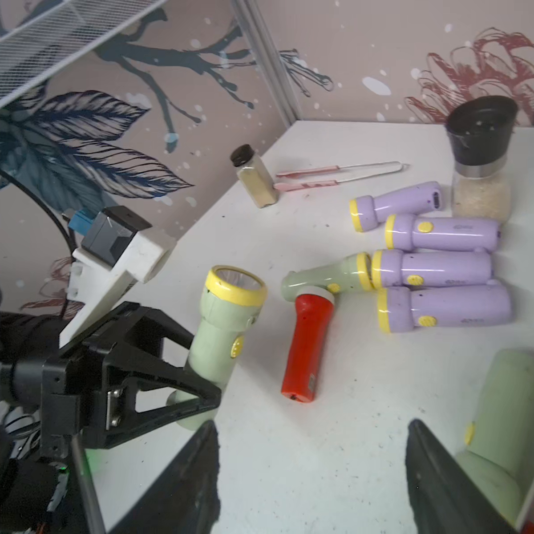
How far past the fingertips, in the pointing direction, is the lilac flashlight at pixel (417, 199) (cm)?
Roughly 32.8cm.
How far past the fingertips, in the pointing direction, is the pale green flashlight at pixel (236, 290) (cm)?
Roughly 11.5cm.
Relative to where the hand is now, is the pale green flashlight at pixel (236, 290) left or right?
Left.
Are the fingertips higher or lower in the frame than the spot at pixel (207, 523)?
Higher.
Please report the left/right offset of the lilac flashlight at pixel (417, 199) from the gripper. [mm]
135mm right.
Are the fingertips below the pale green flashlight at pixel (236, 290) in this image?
Yes.
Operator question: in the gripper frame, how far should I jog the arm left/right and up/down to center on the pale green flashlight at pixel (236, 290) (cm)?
5.4cm left, 2.0cm down.
